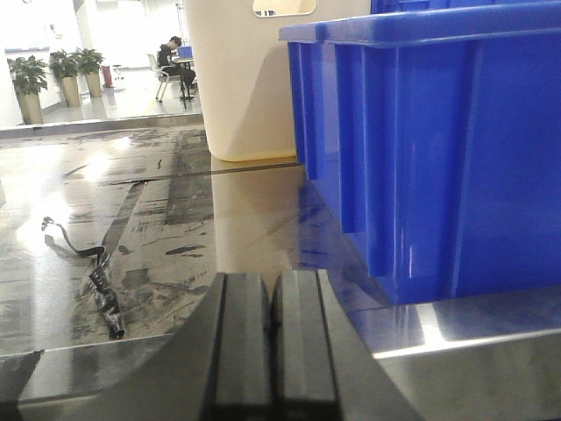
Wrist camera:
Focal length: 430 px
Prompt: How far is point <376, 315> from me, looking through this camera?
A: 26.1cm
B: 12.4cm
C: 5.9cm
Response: A

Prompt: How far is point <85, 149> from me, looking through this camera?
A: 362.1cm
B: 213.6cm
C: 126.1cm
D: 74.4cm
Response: D

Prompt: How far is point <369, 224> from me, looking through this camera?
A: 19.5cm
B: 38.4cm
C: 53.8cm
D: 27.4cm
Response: D

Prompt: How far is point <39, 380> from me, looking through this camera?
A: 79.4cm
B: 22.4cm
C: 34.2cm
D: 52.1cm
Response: B

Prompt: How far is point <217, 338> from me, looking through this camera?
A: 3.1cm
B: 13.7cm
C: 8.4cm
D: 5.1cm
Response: C

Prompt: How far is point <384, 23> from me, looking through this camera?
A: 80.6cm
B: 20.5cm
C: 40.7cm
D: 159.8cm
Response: B

